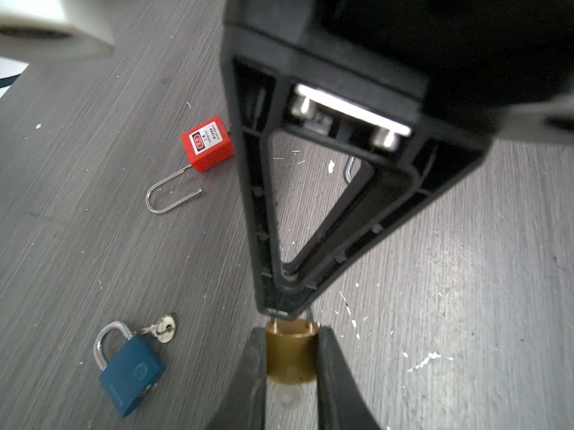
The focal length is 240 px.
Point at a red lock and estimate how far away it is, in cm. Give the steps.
Pixel: (207, 144)
Endpoints: (198, 127), (217, 163)
Apparent span = √((217 − 198)² + (163 − 127)²) = 41 px
Physical span ≈ 4.1 cm
Distance from the camera = focal length × physical span / apparent span = 240 × 4.1 / 41 = 24.0 cm
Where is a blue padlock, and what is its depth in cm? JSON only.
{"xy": [133, 371], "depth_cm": 18.0}
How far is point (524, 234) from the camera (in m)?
0.191
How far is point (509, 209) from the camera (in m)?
0.200
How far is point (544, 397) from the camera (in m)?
0.155
